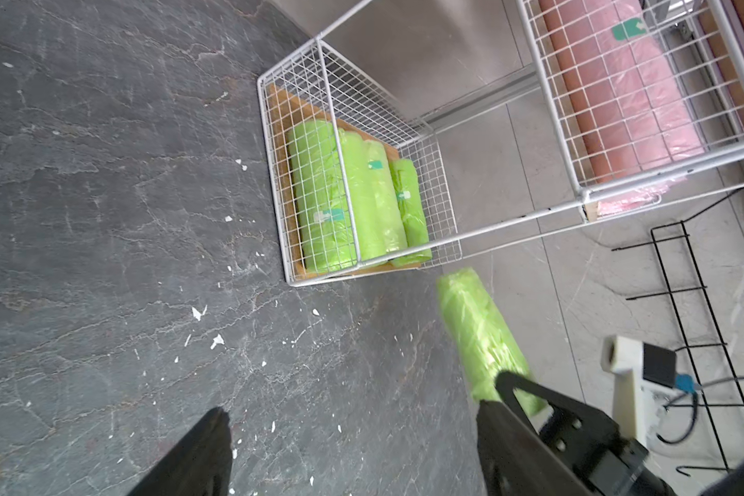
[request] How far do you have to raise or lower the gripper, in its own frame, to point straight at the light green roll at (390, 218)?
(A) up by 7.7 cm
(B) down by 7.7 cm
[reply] B
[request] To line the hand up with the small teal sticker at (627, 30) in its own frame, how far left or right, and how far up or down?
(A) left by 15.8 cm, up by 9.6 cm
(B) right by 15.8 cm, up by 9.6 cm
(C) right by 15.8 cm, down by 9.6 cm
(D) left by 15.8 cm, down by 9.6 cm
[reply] B
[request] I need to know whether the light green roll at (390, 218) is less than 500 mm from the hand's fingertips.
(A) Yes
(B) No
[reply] A
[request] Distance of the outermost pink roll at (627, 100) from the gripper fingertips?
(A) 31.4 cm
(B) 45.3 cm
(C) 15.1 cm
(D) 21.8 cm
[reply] D
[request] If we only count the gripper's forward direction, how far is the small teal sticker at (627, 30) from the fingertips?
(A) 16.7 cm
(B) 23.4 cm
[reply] A
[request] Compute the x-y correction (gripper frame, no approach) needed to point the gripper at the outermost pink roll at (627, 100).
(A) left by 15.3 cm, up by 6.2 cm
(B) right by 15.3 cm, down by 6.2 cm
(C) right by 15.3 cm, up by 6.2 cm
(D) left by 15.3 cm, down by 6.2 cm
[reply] C
